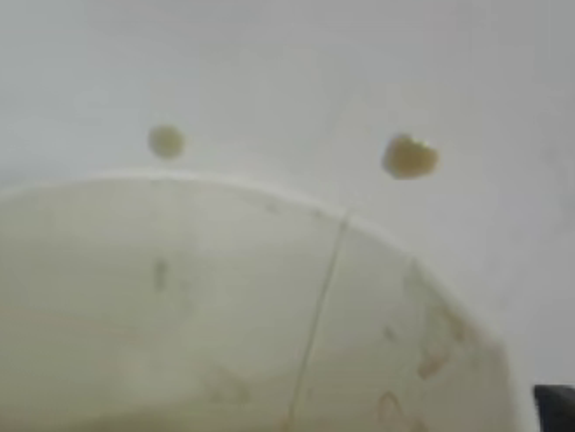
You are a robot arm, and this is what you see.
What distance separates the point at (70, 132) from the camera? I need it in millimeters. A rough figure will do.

181

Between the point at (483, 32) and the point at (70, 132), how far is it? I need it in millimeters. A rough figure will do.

82

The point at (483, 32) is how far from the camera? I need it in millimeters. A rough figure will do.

167

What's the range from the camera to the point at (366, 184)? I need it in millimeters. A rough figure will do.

179

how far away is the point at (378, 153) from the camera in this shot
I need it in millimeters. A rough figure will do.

177

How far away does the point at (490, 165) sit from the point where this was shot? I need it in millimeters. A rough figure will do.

176

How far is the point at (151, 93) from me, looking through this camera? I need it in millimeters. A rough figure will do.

176

